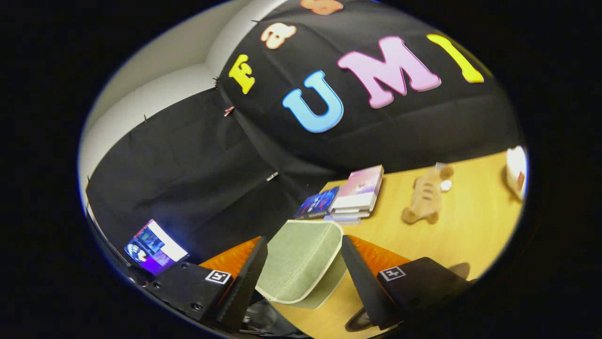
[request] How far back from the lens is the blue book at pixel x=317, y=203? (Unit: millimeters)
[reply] It's 756 mm away.
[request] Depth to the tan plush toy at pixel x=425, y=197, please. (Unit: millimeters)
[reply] Close to 356 mm.
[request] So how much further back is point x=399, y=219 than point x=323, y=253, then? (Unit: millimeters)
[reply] Something like 124 mm.
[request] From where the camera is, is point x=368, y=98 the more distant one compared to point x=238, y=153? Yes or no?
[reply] no
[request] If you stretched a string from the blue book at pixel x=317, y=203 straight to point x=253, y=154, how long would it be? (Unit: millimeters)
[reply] It's about 789 mm.
